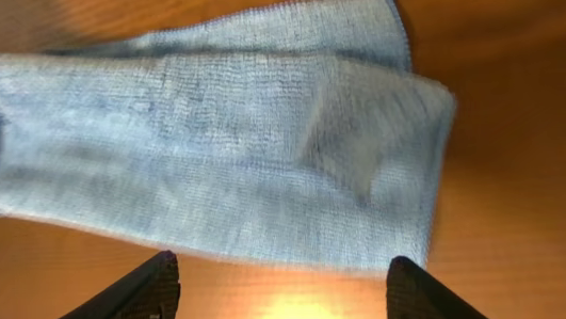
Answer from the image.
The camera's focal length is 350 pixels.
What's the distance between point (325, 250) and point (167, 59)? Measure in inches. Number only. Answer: 5.2
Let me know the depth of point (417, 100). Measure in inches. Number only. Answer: 6.4
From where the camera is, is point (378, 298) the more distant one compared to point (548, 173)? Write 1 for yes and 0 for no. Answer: 1
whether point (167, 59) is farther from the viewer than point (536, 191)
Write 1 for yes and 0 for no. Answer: 1
